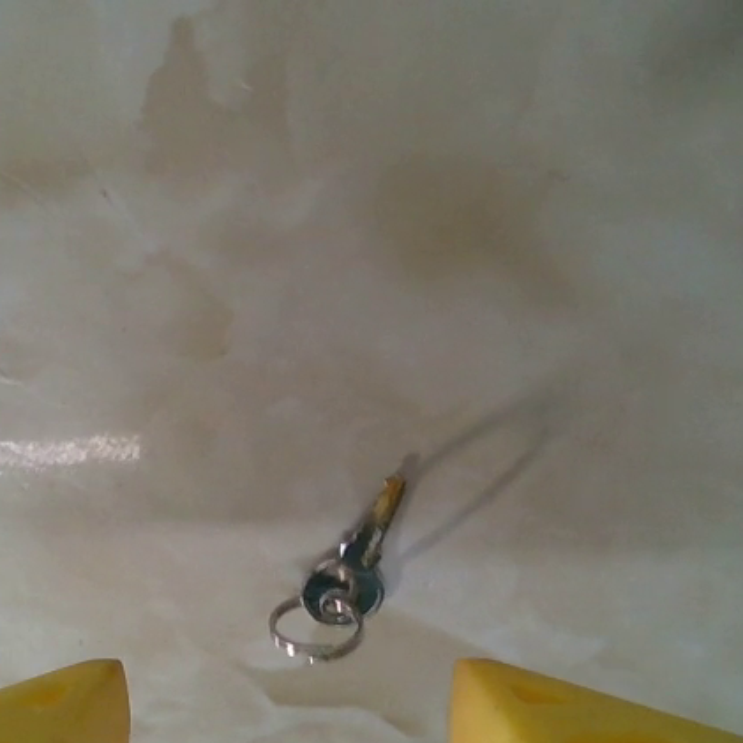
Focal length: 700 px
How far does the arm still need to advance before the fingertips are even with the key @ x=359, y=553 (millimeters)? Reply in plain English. Looks like 26 millimeters.
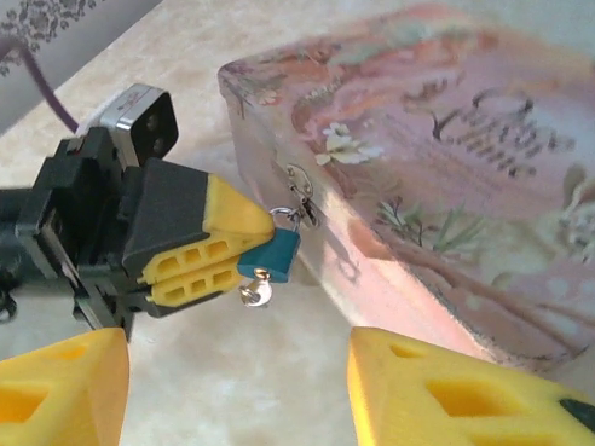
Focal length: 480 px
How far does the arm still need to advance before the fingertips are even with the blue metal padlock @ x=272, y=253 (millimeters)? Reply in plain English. Looks like 114 millimeters.
